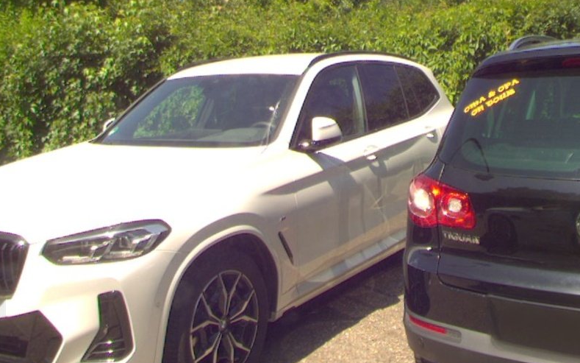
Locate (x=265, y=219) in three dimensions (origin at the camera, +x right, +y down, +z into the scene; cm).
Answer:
(-12, 18, 379)

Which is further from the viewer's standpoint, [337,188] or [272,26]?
[272,26]

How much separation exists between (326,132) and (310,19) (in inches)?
291

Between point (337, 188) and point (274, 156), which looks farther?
point (337, 188)

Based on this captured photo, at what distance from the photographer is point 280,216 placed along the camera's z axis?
155 inches

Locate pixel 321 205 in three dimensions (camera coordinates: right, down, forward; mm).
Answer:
(193, 129, 4255)

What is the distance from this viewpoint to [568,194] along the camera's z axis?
2.49 m

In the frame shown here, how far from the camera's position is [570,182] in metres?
2.42

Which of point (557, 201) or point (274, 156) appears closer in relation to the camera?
point (557, 201)

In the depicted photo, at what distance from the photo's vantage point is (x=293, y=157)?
4.17 meters

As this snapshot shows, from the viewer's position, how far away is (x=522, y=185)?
2578 millimetres

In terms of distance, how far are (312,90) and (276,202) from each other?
0.90m

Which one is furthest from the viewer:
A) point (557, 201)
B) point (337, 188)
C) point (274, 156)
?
point (337, 188)

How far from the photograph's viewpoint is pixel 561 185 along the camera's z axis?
2.47 meters

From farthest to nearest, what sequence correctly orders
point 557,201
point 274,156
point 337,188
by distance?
point 337,188 → point 274,156 → point 557,201

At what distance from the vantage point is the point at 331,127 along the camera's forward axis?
4255 mm

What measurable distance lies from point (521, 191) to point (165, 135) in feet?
10.8

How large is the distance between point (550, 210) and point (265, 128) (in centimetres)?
250

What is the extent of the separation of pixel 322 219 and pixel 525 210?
1.86m

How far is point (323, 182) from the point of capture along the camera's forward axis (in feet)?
14.1

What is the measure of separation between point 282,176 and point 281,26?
250 inches

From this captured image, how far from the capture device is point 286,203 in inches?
156

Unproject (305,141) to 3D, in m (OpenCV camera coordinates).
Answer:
(0.10, -0.23, 4.32)
